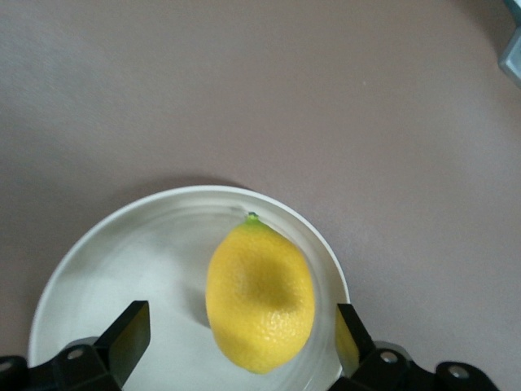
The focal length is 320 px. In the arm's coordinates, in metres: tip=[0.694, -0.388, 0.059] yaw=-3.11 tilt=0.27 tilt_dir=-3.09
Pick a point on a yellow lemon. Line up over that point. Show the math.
Yellow lemon: pixel (260, 297)
Spot straight below the gripper: (243, 318)
Error right in the image: about 0.008 m
Error up in the image: about 0.013 m
Image right, in the arm's axes = (cos(yaw), sin(yaw)) = (cos(-3.11), sin(-3.11)) = (-1.000, -0.032)
Image up, in the arm's axes = (-sin(yaw), cos(yaw)) = (0.032, -1.000)
Move = error right * image right + error up * image up = 0.008 * (-1.000, -0.032) + 0.013 * (0.032, -1.000) = (-0.008, -0.013) m
Goal = tip + move = (0.694, -0.388) + (-0.008, -0.013) = (0.686, -0.401) m
Distance to move = sqrt((-0.008)^2 + (-0.013)^2) = 0.015 m
Lined up before the move (within 0.02 m)? 0.015 < 0.02, so yes
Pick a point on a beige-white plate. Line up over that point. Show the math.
Beige-white plate: pixel (123, 245)
Spot straight below the gripper: (243, 318)
Error right in the image: about -0.064 m
Error up in the image: about 0.033 m
Image right, in the arm's axes = (cos(yaw), sin(yaw)) = (cos(-3.11), sin(-3.11)) = (-1.000, -0.032)
Image up, in the arm's axes = (-sin(yaw), cos(yaw)) = (0.032, -1.000)
Move = error right * image right + error up * image up = -0.064 * (-1.000, -0.032) + 0.033 * (0.032, -1.000) = (0.065, -0.031) m
Goal = tip + move = (0.694, -0.388) + (0.065, -0.031) = (0.759, -0.419) m
Distance to move = sqrt(0.065^2 + (-0.031)^2) = 0.072 m
Lined up before the move (within 0.02 m)? 0.072 >= 0.02, so no
